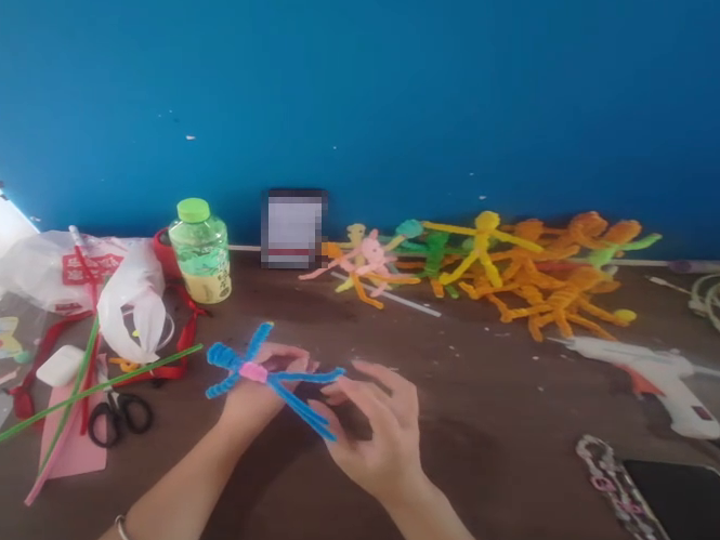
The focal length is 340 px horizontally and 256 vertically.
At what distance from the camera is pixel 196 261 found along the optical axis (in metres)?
0.342

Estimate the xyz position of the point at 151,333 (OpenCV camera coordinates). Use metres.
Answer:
(-0.237, 0.106, 0.368)

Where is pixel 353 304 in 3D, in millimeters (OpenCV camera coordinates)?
(-9, 62, 506)

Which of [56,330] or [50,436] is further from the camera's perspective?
[56,330]

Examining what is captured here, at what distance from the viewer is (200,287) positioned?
1.291 feet

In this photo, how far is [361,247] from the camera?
1.638 ft

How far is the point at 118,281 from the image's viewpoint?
326mm

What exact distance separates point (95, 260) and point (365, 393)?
383 millimetres

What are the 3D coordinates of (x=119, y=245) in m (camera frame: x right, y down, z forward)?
(-0.310, -0.042, 0.391)

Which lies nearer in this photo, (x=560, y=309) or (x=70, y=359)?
(x=70, y=359)

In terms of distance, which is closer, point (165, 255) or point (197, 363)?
point (197, 363)

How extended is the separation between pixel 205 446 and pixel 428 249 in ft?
1.354

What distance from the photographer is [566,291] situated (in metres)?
0.566

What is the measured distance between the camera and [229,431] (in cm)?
29.7

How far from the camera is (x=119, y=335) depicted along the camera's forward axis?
1.035 feet

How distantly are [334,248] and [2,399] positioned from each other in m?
0.473

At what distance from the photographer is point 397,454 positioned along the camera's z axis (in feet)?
0.931

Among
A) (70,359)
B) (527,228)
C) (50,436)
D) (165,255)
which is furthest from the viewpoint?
(527,228)

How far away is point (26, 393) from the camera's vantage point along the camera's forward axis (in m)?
0.298

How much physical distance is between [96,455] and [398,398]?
0.975 feet

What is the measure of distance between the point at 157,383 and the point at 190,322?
10.1cm

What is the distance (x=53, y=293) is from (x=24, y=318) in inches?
2.09

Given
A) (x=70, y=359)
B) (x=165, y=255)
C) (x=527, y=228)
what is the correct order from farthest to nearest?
(x=527, y=228), (x=165, y=255), (x=70, y=359)
